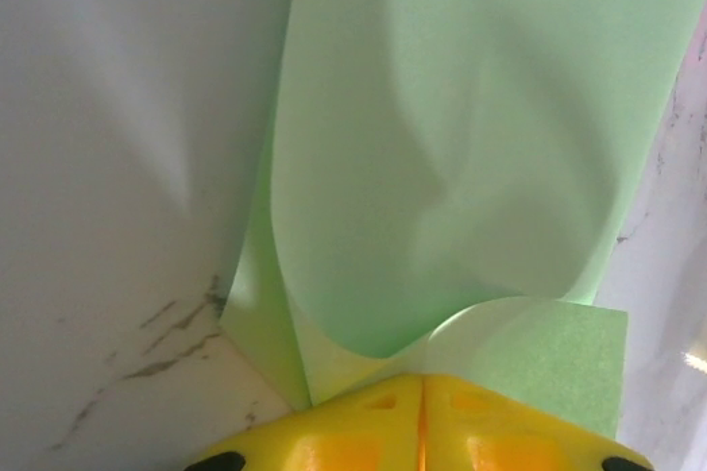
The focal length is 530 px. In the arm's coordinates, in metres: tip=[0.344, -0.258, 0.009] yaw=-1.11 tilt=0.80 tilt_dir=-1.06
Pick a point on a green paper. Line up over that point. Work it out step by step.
Green paper: pixel (479, 64)
Where the gripper would land: (421, 401)
Gap right in the image ≈ 0.011 m
Gap up in the image ≈ 0.057 m
Image right, in the arm's axes = (cos(yaw), sin(yaw)) = (cos(-1.11), sin(-1.11)) = (0.445, -0.896)
Image up, in the arm's axes = (-sin(yaw), cos(yaw)) = (0.896, 0.445)
Move = gap right * image right + gap up * image up = 0.011 * (0.445, -0.896) + 0.057 * (0.896, 0.445) = (0.056, 0.016) m
New position = tip + move = (0.344, -0.258) + (0.056, 0.016) = (0.400, -0.242) m
Distance to move = sqrt(0.056^2 + 0.016^2) = 0.058 m
Lined up before moving (within 0.02 m)? 0.058 >= 0.02, so no
